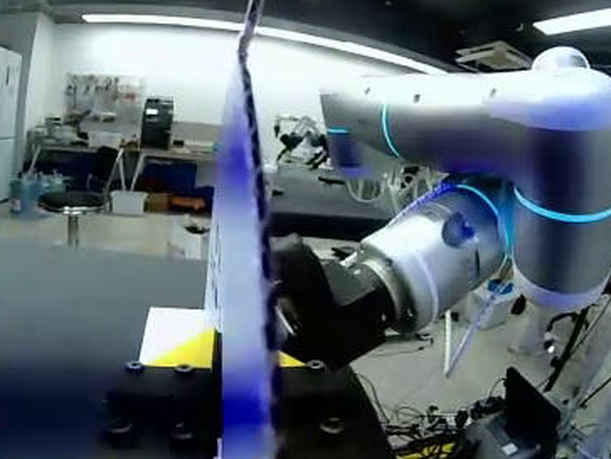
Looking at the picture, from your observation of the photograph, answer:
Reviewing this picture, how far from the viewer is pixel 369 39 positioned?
15.198ft

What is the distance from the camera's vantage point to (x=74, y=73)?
379.5 centimetres

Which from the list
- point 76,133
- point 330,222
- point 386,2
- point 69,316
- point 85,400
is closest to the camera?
point 85,400

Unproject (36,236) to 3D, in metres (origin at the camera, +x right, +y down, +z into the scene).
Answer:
(-2.295, 0.100, 2.432)

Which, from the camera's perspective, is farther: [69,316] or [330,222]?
[330,222]

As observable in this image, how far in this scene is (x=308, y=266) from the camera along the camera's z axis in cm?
24.6

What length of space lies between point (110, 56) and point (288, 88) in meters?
2.552

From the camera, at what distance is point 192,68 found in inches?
167.91

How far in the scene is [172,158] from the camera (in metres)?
4.130

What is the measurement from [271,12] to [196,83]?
1.449 m

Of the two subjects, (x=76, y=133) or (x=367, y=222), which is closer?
(x=367, y=222)

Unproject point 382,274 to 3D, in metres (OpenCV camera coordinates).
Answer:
(0.063, 0.037, 0.282)

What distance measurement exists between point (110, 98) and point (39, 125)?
1.081 m

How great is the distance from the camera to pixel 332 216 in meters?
1.403

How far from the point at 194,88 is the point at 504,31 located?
449.5cm

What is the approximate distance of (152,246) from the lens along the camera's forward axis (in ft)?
9.186

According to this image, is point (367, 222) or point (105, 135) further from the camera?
point (105, 135)

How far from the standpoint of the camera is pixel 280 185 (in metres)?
1.941

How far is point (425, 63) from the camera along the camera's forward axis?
198.98 inches

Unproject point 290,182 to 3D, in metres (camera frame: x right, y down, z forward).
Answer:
(-0.088, -0.281, 2.115)

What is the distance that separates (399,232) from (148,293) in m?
0.403

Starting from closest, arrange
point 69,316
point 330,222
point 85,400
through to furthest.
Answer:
1. point 85,400
2. point 69,316
3. point 330,222

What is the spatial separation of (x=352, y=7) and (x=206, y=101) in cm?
257.8
